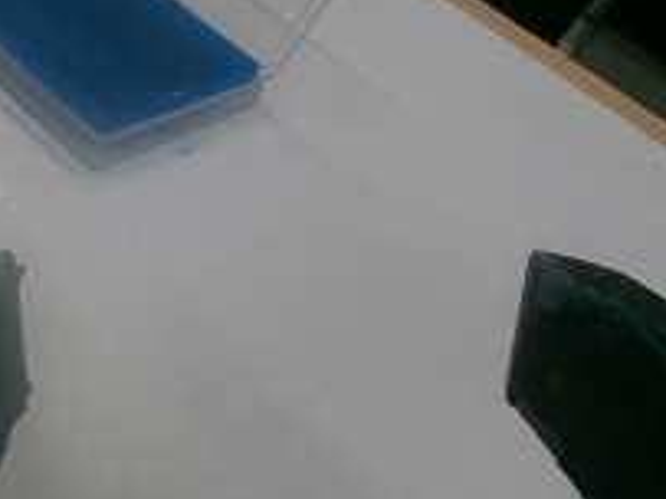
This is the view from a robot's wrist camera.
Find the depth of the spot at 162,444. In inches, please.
7
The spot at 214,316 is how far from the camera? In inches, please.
8
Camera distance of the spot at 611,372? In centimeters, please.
8
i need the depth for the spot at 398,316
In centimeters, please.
24
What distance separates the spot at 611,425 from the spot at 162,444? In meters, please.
0.11
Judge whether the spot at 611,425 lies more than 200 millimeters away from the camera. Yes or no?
No.
